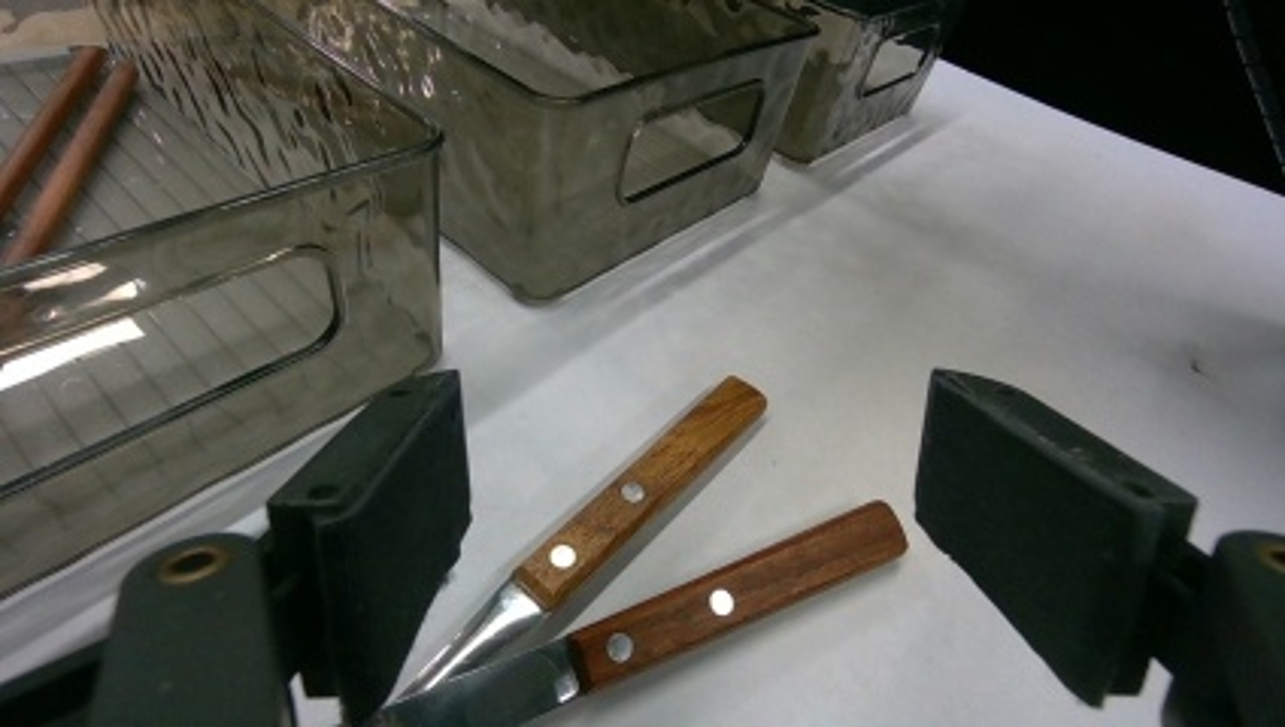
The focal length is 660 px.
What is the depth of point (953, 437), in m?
0.09
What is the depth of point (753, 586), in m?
0.16
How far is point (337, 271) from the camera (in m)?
0.15
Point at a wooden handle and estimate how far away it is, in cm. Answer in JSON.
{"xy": [595, 534], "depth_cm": 16.3}
